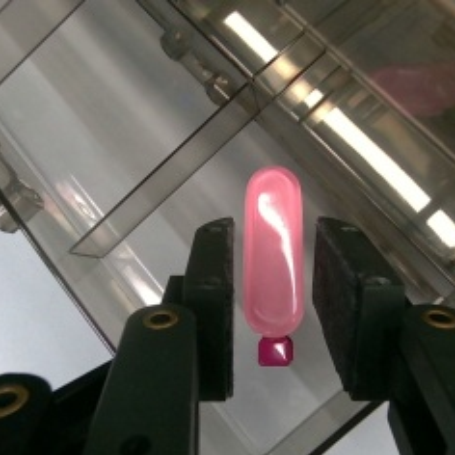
For my lab report, what is the width of the pink capsule at (x=272, y=253)? Answer in millimetres. Answer in a sentence. Answer: Edge to edge, the pink capsule at (x=272, y=253) spans 13 mm.
The pink capsule at (x=272, y=253), length end to end? Answer in millimetres. Answer in a sentence. Answer: The overall length of the pink capsule at (x=272, y=253) works out to 42 mm.
